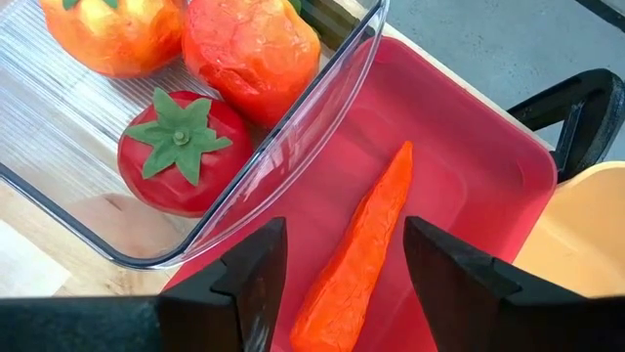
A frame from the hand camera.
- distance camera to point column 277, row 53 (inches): 6.1
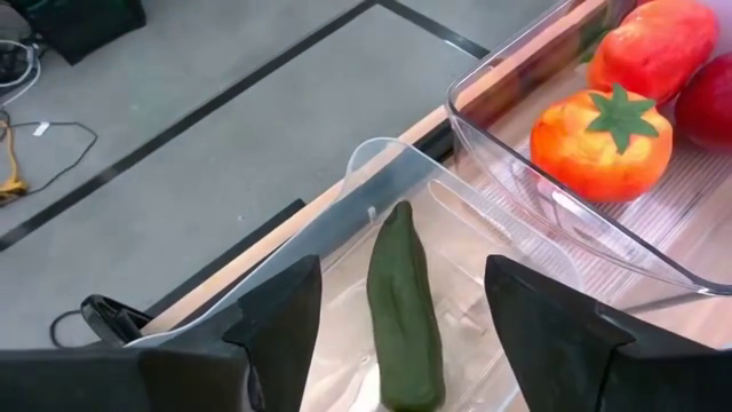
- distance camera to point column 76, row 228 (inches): 56.0
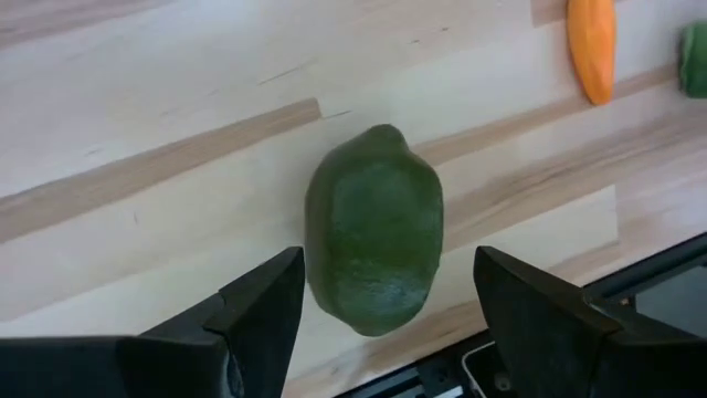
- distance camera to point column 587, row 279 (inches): 7.9
